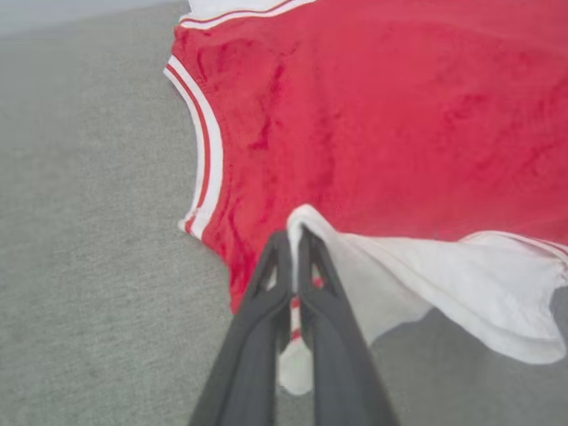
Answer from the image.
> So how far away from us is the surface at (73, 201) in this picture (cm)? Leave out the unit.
22.4
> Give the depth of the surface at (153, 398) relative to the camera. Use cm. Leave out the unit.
16.6
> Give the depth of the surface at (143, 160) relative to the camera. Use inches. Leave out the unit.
9.4
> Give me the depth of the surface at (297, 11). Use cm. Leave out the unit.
33.3
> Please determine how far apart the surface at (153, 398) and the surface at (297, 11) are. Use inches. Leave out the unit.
12.8
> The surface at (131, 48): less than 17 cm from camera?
no
